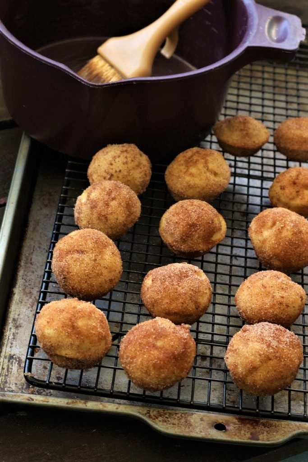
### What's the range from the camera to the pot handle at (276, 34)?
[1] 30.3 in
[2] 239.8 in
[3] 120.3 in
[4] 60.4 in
[1] 30.3 in

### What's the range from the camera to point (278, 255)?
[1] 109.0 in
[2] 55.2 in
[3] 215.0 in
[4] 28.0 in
[4] 28.0 in

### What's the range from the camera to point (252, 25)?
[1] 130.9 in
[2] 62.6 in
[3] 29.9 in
[3] 29.9 in

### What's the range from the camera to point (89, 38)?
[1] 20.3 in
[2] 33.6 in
[2] 33.6 in

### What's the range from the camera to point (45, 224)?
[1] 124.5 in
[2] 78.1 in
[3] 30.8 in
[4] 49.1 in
[3] 30.8 in

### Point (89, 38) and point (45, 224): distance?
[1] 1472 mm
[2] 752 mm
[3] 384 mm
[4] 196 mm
[4] 196 mm

